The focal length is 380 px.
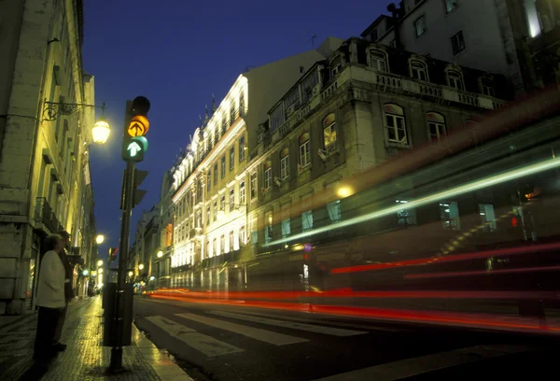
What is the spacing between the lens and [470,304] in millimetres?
11141

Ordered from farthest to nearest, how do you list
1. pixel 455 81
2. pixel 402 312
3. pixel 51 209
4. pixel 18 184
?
pixel 455 81
pixel 51 209
pixel 18 184
pixel 402 312

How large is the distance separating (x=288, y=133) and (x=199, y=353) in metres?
20.3

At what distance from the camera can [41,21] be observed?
16281 millimetres

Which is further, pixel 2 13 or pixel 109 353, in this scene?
pixel 2 13

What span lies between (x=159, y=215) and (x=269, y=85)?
49239 mm

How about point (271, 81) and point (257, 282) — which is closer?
point (257, 282)

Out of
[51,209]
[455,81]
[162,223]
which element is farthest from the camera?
[162,223]

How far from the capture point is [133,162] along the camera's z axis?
4.87 m

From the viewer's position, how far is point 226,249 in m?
33.9

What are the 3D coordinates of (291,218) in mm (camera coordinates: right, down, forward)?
(740, 1806, 23938)

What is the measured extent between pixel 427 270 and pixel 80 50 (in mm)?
26058

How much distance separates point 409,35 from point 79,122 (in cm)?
2759

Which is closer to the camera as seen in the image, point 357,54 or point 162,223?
point 357,54

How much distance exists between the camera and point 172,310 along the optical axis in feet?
49.6

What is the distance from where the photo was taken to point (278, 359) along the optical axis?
4887 millimetres

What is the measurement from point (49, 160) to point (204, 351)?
15927 mm

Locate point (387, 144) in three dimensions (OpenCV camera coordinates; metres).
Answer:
(5.46, -2.34, 19.11)

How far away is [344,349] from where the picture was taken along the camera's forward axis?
17.0 ft

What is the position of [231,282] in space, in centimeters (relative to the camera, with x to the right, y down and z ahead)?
(-412, 773, 3172)

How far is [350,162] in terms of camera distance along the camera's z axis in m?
18.5

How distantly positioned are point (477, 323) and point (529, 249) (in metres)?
2.14

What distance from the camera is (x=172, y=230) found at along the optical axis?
189 ft
